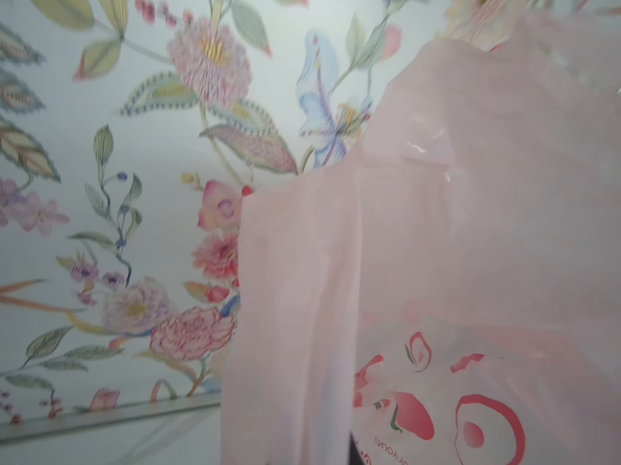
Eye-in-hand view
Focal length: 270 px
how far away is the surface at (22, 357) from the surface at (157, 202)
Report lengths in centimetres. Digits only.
35.9
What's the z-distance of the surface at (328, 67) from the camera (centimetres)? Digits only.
38.2
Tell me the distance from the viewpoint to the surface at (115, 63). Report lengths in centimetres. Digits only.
31.7
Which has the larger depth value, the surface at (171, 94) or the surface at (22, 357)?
surface at (22, 357)
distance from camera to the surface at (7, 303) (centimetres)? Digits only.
42.1
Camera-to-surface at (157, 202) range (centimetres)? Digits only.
41.1
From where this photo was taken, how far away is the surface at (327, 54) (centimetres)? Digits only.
37.3
